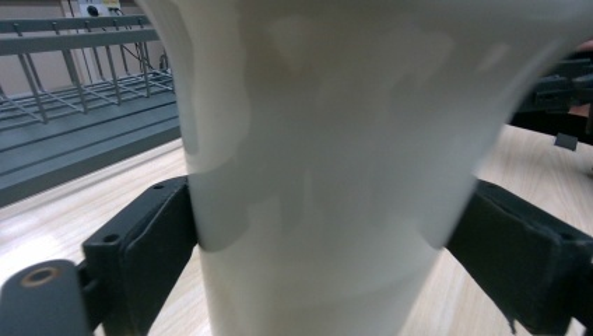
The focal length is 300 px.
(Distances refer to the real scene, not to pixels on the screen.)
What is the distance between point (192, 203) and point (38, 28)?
0.298 metres

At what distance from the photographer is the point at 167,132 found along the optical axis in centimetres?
29.6

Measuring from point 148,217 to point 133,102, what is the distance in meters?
0.288

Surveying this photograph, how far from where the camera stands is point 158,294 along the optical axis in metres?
0.073

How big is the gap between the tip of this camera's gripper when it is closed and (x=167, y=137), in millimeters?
231

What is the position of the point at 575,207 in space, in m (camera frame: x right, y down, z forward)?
(0.243, 0.035, 0.263)

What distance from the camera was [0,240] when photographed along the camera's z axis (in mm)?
183

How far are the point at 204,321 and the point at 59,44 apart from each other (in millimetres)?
214

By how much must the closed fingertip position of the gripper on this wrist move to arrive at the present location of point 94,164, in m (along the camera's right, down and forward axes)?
(-0.175, -0.011, 0.134)

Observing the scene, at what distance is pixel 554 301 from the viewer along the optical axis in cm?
6.4

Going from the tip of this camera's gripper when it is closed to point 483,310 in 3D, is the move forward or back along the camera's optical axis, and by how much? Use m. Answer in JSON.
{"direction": "forward", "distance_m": 0.053}

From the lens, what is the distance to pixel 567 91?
238 mm

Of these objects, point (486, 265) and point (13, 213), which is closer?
point (486, 265)

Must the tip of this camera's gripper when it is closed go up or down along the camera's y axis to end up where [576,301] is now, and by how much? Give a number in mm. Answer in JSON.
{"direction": "down", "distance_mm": 20}

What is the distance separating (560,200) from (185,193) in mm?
327

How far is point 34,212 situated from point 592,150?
573 millimetres

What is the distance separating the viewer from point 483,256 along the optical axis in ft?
0.254

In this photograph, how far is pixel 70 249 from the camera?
18.0 centimetres

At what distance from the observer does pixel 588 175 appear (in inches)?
12.42

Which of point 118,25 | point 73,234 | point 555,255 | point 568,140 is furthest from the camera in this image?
point 568,140

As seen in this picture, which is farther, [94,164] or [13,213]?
[94,164]

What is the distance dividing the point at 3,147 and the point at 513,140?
520 millimetres

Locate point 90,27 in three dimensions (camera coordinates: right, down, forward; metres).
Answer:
(-0.203, -0.138, 0.295)

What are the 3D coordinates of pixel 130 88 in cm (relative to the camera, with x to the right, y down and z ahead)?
(-17.9, -8.5, 32.5)

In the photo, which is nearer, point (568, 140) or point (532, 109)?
point (532, 109)

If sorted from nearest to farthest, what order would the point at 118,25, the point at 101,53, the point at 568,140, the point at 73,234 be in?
the point at 73,234 < the point at 118,25 < the point at 568,140 < the point at 101,53

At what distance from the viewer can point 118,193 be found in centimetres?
22.8
